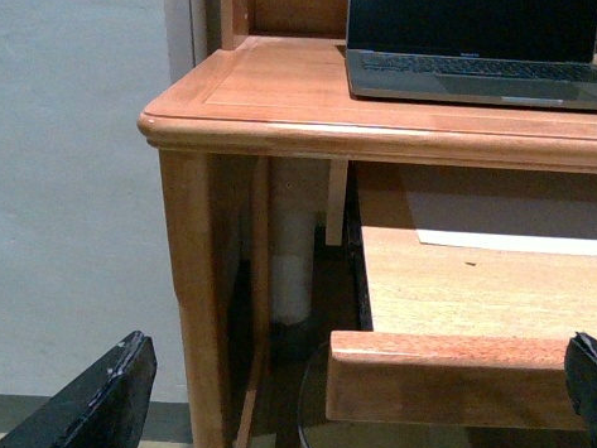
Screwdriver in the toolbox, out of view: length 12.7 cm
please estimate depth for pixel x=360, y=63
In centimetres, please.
53.6

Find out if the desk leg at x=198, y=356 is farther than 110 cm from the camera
No

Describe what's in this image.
A wooden desk with a pulled-out drawer and a laptop on top stands beside a pale grey wall, with dark gripper fingers at the lower corners of the view.

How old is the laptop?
Can't tell from the photo

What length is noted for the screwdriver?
12.7 cm

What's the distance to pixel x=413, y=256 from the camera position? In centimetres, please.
36.2

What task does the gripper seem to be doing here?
Probably opening or closing a drawer

